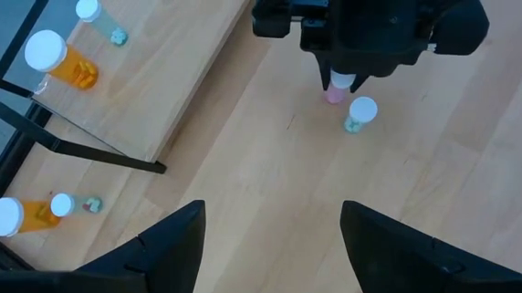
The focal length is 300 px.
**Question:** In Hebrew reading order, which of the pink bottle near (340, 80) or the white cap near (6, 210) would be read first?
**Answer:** The pink bottle

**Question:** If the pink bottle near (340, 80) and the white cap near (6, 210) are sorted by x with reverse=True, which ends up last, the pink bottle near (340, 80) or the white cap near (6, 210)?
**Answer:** The white cap

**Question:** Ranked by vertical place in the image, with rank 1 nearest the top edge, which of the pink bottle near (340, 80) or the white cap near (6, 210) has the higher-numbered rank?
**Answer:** The white cap

